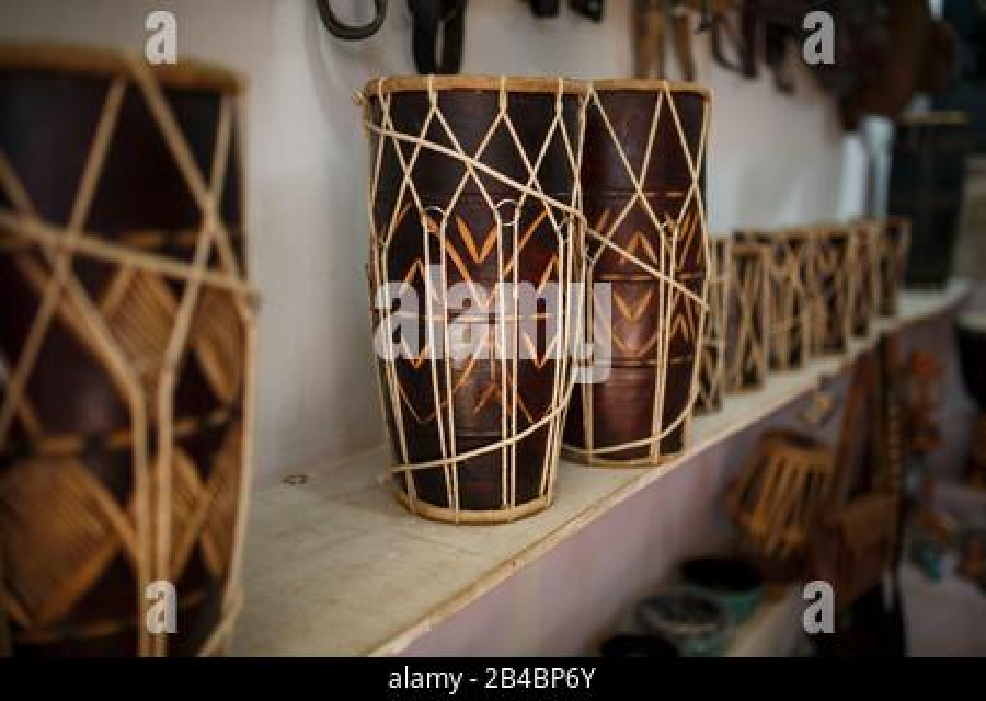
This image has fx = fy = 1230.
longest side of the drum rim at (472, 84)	17.5 cm
